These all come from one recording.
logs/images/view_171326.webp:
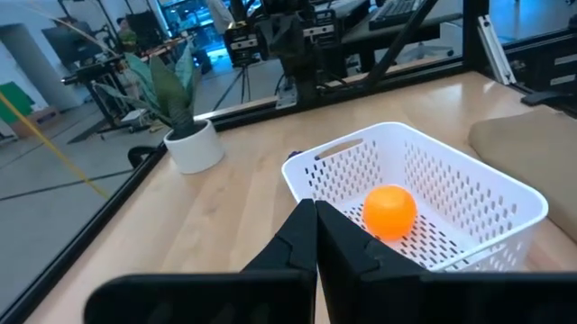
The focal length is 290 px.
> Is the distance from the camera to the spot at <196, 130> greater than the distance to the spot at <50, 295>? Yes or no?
Yes
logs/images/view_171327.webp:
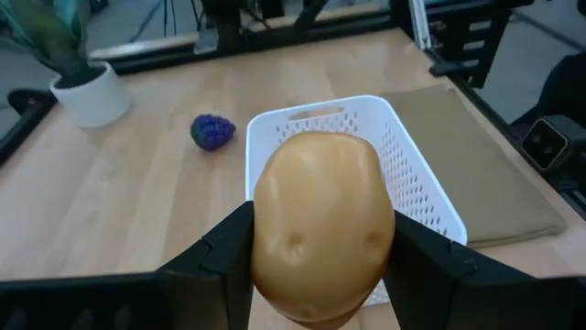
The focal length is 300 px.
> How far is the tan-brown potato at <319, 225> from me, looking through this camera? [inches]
2.9
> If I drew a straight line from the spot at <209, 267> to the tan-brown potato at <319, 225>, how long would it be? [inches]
1.1
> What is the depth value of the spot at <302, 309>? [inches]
3.0
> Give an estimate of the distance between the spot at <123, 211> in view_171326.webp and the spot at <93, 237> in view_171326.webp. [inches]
2.4
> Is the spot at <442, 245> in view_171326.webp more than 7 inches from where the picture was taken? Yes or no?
Yes
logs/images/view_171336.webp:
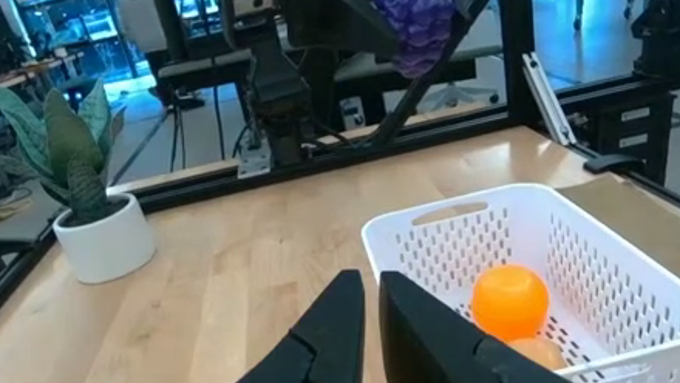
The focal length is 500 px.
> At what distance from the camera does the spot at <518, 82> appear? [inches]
29.4
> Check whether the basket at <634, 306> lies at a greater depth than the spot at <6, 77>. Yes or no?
No
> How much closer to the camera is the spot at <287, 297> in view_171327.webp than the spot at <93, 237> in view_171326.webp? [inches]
15.0
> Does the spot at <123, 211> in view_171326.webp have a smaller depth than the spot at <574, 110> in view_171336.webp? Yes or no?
Yes
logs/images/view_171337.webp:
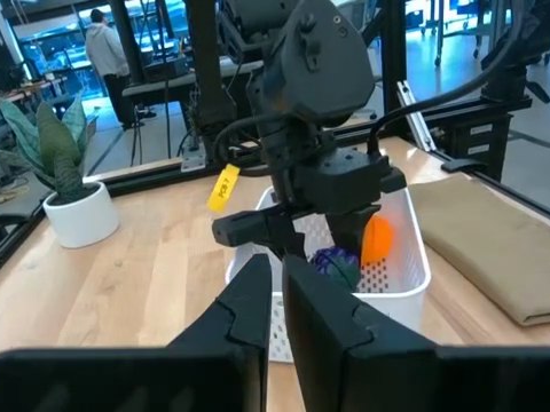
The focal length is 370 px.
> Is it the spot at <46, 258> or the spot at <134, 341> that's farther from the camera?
spot at <46, 258>
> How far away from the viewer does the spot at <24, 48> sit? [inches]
151.9
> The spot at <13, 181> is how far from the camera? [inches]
137.5
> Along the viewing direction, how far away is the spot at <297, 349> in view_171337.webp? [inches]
3.5
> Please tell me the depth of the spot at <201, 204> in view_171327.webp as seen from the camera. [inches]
14.0
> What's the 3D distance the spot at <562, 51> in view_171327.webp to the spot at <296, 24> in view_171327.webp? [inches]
90.2
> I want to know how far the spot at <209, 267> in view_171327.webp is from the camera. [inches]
2.4
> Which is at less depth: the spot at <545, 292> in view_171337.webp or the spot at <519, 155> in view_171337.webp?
spot at <545, 292> in view_171337.webp
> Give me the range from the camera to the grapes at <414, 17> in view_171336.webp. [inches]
10.6
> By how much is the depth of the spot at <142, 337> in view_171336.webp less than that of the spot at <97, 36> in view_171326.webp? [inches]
129.0
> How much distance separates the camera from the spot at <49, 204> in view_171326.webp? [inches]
107.9
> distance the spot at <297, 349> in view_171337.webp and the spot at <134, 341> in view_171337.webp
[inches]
12.8
